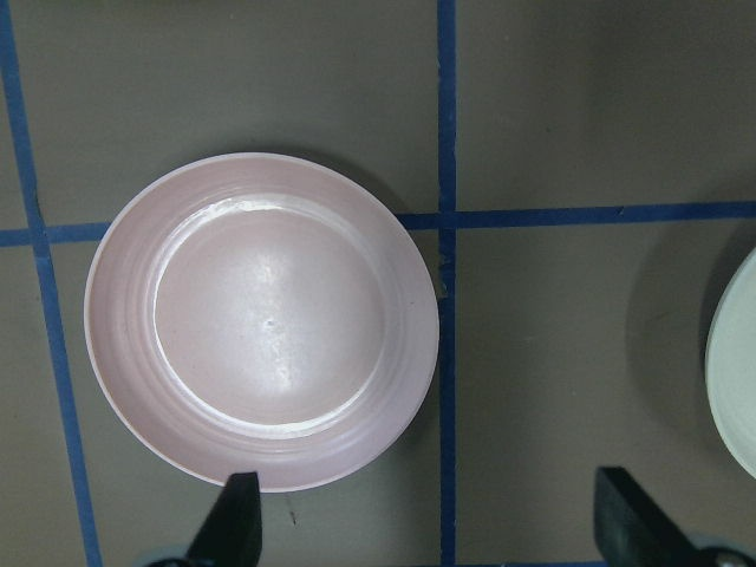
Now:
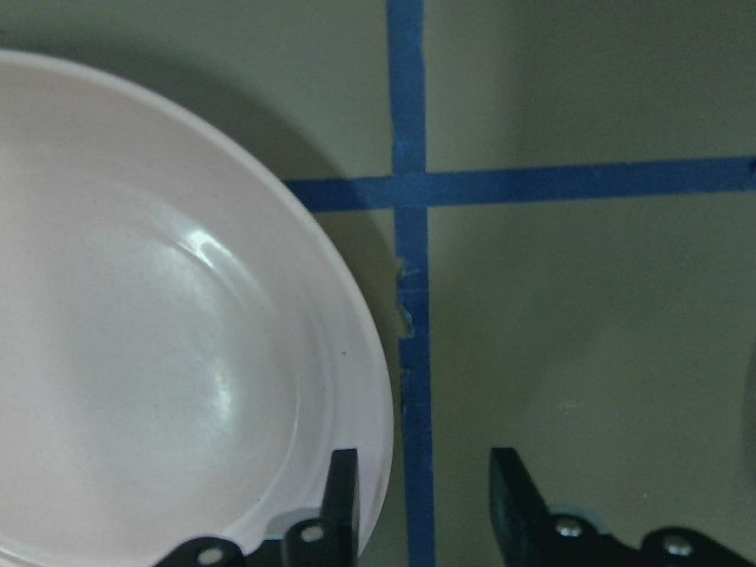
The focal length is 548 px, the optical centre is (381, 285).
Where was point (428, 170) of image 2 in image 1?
[456, 210]
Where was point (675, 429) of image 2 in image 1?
[588, 353]
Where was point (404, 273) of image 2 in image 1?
[443, 262]
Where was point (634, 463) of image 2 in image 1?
[567, 373]
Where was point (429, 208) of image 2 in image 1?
[456, 229]
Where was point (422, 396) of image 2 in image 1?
[450, 331]
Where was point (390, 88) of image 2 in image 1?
[439, 170]
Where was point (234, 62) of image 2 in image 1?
[364, 156]
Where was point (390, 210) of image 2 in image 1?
[436, 230]
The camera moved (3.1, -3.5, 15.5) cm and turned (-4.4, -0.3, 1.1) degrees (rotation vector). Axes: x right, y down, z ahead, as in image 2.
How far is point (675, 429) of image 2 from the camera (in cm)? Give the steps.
In image 1: (588, 353)
Lens distortion: small
Without the rotation = (588, 353) rotated by (4.4, 0.3, -1.1) degrees = (591, 307)
Parallax in y = 307 - 429 = -122 px
Pixels from centre = 307 - 285 = 22 px
Depth = (focal length × move down - pixels from centre × move ahead) / parallax = (548 × (-3.5) - 22 × 15.5) / (-122) = (-1918 - 341) / (-122) = -2259 / (-122) = 18.5 cm
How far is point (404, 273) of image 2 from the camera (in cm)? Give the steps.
In image 1: (443, 262)
Lens distortion: small
Without the rotation = (443, 262) rotated by (4.4, 0.3, -1.1) degrees = (445, 218)
Parallax in y = 218 - 273 = -55 px
Pixels from centre = 218 - 285 = -67 px
Depth = (focal length × move down - pixels from centre × move ahead) / parallax = (548 × (-3.5) - (-67) × 15.5) / (-55) = (-1918 - (-1038.5)) / (-55) = -879.5 / (-55) = 16.0 cm
